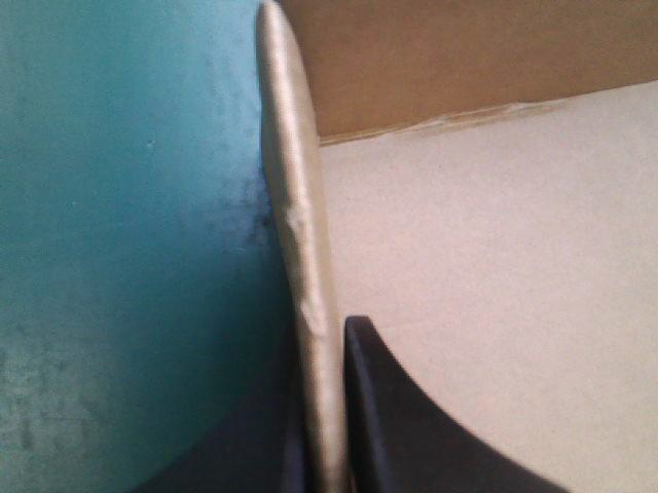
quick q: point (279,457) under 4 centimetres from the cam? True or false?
False.
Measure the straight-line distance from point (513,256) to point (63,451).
roughly 15.6 centimetres
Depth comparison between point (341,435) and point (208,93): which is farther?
Looks like point (208,93).
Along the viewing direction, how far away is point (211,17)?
Depth: 16.7 centimetres.
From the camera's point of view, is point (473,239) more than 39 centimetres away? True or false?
False.
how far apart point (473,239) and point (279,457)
I get 12.5 centimetres.
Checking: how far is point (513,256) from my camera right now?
I'd say 17.5 centimetres.
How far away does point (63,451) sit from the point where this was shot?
About 15.5 centimetres.
